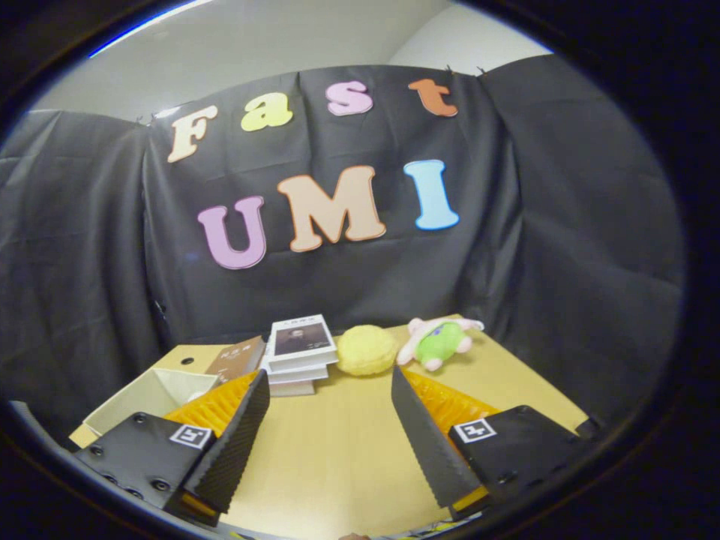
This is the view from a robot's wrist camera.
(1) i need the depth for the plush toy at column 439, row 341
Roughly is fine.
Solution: 22 inches.
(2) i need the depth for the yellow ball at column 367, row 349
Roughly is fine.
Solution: 22 inches.
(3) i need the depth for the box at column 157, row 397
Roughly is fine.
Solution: 12 inches.
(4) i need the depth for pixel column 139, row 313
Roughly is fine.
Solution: 29 inches.
